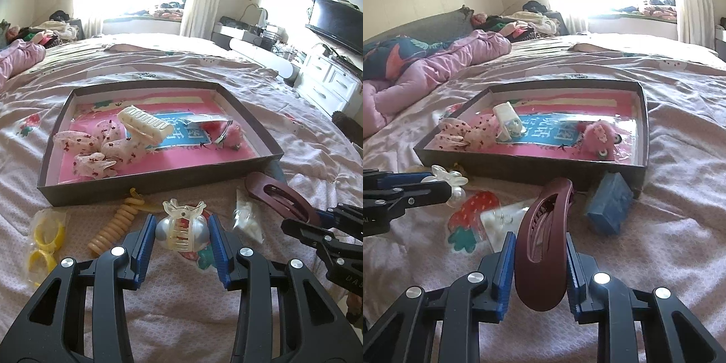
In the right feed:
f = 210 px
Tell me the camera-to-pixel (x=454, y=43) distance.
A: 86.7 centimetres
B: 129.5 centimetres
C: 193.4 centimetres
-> A
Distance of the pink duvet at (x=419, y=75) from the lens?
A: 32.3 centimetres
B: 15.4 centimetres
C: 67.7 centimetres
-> C
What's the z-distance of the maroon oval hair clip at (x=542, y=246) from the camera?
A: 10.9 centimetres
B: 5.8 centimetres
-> A
